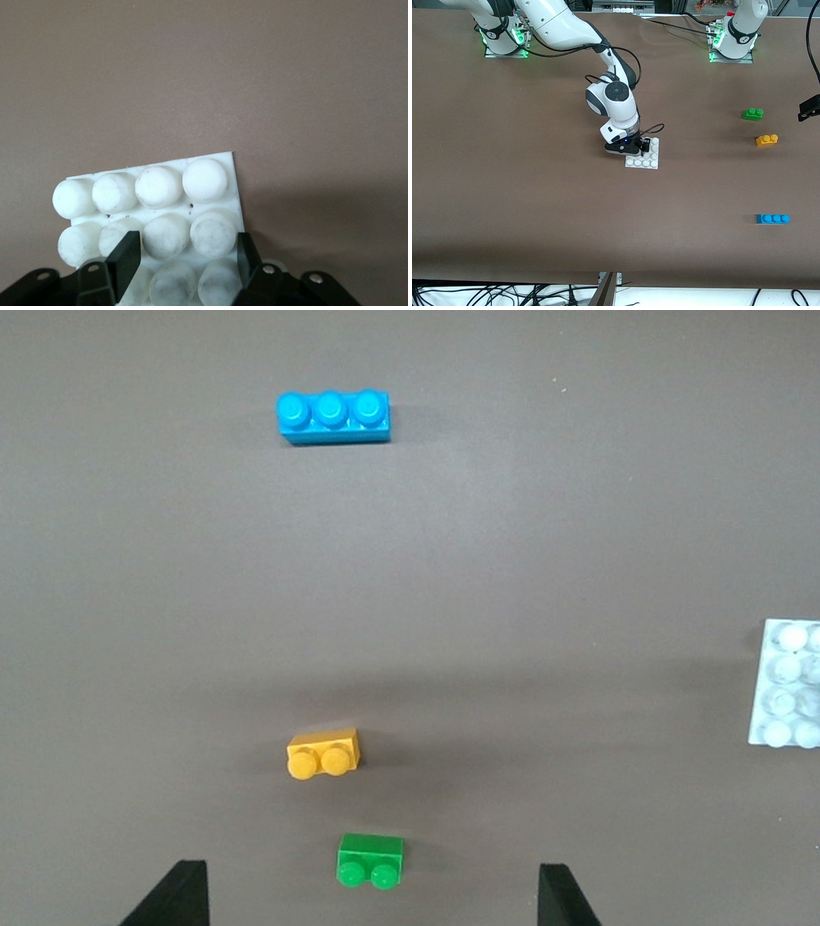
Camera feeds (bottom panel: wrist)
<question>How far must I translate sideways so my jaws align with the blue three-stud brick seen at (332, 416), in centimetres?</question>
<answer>Roughly 5.5 centimetres left.</answer>
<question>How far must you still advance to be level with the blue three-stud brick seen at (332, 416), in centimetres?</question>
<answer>31.3 centimetres.</answer>
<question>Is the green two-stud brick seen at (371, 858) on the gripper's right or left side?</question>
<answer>Hmm, left.</answer>
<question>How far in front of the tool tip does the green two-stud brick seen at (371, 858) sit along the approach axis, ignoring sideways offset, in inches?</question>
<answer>Close to 14.3 inches.</answer>
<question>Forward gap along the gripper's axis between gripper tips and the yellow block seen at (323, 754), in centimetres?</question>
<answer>It's 35.3 centimetres.</answer>
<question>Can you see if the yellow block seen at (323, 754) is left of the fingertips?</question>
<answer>Yes.</answer>
